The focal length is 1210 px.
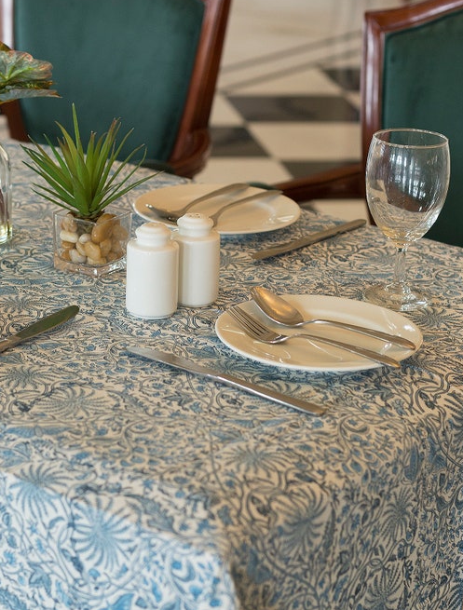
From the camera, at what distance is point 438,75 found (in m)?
1.88

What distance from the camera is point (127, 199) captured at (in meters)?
1.53

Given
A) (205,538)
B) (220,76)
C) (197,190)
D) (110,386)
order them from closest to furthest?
(205,538) < (110,386) < (197,190) < (220,76)

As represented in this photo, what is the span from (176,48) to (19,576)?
4.77 ft

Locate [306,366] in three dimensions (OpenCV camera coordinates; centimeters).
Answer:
(6, 5, 104)

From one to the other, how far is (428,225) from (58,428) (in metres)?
0.48

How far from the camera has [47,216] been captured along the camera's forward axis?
1450 millimetres

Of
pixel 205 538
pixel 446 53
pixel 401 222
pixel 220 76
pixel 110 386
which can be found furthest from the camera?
pixel 220 76

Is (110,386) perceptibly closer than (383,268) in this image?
Yes

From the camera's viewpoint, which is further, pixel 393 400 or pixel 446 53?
pixel 446 53

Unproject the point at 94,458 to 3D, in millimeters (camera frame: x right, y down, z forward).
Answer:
(-100, 113, 888)

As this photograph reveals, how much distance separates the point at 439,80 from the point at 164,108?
0.55m

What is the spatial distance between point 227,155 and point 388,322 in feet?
9.76

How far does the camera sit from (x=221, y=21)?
2132 millimetres

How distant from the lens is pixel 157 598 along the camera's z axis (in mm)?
810

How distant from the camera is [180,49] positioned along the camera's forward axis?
2168mm

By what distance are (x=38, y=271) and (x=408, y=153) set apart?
400 mm

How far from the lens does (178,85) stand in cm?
218

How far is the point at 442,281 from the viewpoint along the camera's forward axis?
4.30 feet

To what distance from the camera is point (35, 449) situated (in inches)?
35.5

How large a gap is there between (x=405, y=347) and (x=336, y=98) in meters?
3.91

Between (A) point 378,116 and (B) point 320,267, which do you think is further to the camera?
(A) point 378,116

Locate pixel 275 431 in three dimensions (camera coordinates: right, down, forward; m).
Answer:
(0.03, 0.10, 0.95)
